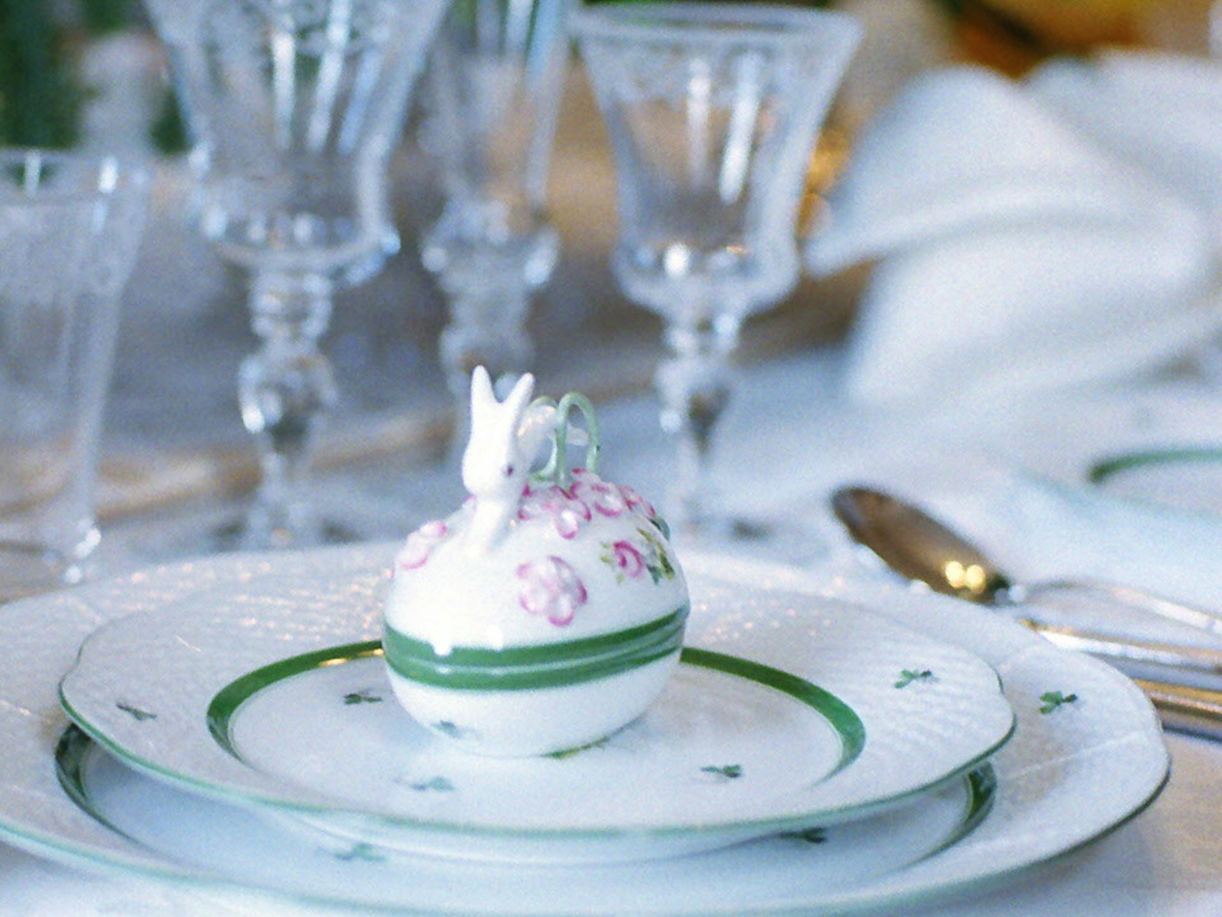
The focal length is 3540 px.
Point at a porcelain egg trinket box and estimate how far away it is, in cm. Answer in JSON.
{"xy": [535, 590], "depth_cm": 66.3}
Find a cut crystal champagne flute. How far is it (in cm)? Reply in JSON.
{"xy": [501, 49], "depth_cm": 103.4}
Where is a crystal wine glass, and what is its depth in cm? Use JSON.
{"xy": [291, 144], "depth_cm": 92.8}
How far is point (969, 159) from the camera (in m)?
1.146
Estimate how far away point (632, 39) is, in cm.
94.8
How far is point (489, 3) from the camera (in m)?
1.027
